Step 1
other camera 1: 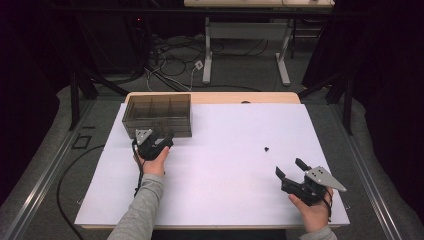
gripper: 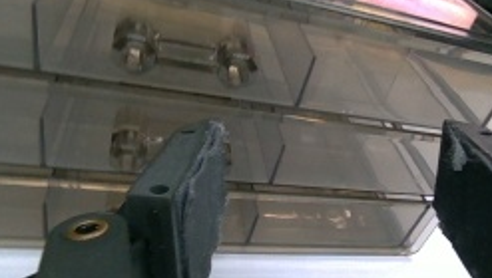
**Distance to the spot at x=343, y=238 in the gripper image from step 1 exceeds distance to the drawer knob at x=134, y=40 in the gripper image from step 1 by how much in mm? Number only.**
68

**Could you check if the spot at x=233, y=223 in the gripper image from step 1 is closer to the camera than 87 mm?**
Nope

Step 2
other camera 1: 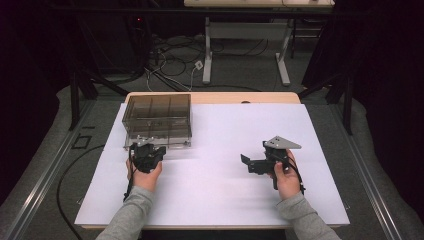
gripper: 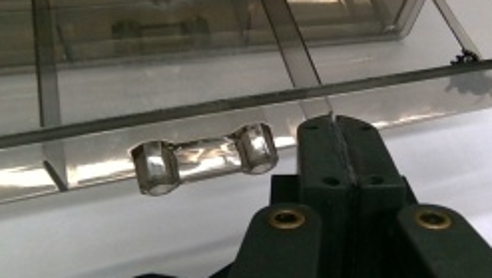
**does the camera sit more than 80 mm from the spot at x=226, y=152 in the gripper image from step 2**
Yep

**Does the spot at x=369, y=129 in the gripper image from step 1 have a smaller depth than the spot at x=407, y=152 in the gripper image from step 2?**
Yep

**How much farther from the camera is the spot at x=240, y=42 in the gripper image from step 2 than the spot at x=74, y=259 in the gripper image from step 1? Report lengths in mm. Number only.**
121

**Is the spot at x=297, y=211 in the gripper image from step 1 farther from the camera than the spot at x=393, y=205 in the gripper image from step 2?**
Yep

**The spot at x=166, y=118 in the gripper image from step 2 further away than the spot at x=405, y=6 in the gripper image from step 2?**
Nope

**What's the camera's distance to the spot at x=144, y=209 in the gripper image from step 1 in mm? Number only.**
75

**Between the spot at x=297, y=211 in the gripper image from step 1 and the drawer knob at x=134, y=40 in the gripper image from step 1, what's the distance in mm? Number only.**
88

